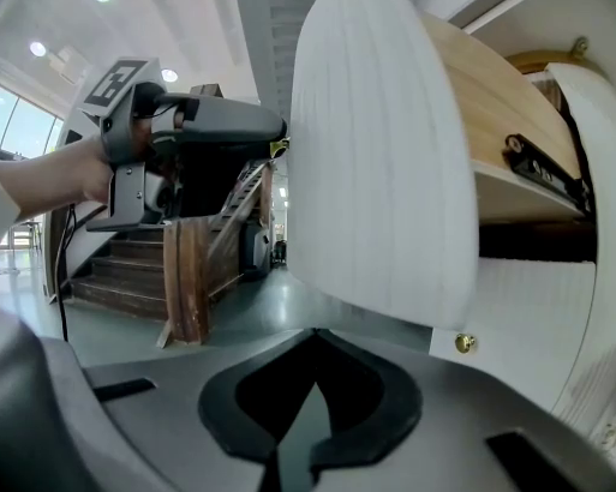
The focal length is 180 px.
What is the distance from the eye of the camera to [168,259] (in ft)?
2.371

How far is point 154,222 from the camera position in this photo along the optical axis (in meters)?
0.145

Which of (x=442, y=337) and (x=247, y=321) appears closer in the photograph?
(x=442, y=337)

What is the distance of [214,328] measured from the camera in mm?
942

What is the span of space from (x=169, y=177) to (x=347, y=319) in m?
1.198

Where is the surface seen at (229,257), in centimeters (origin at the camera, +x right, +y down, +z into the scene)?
(-73.9, 10.9, 166.2)

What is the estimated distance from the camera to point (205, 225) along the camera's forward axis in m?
0.860

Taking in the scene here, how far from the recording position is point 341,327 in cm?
104.1

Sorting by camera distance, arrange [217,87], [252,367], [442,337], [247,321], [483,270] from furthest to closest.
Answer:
[247,321]
[217,87]
[442,337]
[483,270]
[252,367]

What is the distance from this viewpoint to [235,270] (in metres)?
1.837

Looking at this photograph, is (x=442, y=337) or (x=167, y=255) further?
(x=167, y=255)

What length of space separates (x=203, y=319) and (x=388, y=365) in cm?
99.9

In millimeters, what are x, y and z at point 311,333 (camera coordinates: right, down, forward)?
(1, 43, 84)

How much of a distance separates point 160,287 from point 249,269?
105.1 cm

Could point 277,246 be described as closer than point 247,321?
No

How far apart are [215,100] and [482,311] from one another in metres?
0.357

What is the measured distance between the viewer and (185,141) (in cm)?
12.8

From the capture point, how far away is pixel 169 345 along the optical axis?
0.702m

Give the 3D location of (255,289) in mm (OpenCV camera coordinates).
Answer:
(-537, 444, 1793)

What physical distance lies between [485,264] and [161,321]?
4.555 feet

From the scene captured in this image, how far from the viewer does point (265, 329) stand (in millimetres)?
998

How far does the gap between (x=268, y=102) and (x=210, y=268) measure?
7.877 ft

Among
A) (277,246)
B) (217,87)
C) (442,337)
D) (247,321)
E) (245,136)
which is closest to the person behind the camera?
(245,136)
